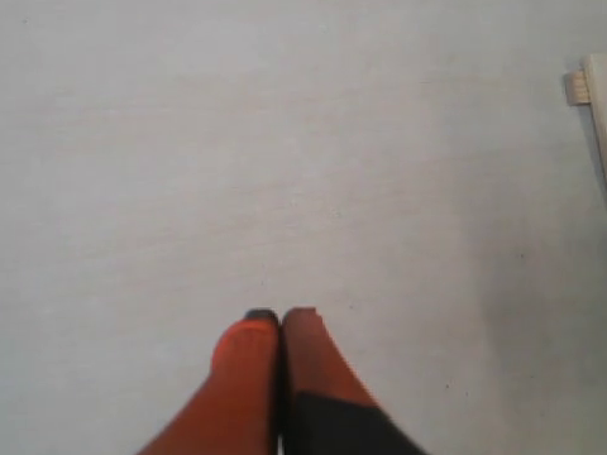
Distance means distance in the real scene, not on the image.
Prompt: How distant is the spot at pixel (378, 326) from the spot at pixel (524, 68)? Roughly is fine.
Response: It comes to 17 cm.

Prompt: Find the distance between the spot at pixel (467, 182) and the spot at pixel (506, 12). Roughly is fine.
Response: I'd say 11 cm.

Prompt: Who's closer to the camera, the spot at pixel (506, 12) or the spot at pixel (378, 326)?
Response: The spot at pixel (378, 326), it seems.

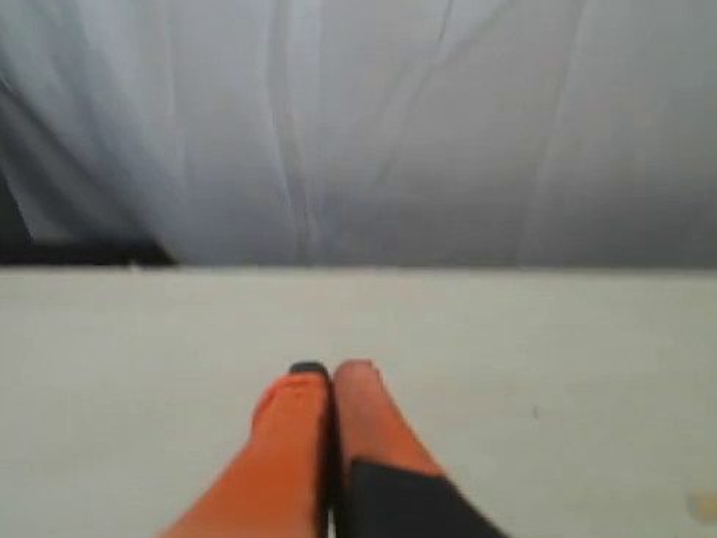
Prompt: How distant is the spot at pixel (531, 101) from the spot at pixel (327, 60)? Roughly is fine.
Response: It comes to 22 cm.

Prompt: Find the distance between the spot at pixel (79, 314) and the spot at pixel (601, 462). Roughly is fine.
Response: I'd say 43 cm.

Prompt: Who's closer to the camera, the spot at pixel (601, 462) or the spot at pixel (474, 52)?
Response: The spot at pixel (601, 462), it seems.

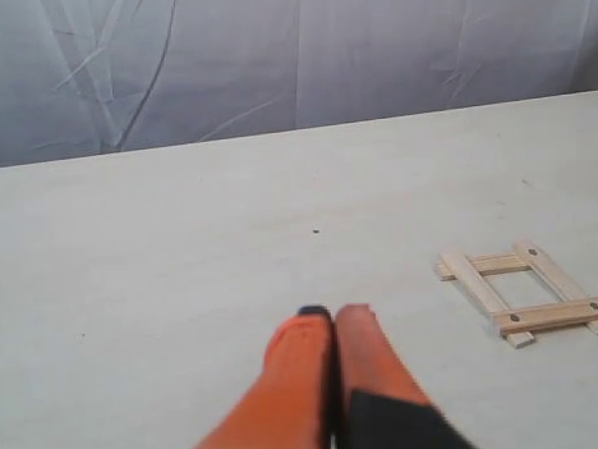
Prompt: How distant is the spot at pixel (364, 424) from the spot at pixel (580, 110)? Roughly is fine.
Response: It comes to 91 cm.

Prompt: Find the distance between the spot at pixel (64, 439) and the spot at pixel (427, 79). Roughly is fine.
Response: I'd say 71 cm.

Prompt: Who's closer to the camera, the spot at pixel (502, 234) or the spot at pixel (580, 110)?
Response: The spot at pixel (502, 234), it seems.

